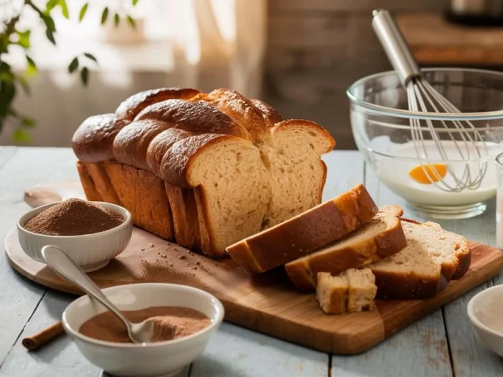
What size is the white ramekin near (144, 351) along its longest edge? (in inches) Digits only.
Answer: 4.3
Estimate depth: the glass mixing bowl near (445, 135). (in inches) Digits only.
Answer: 50.5
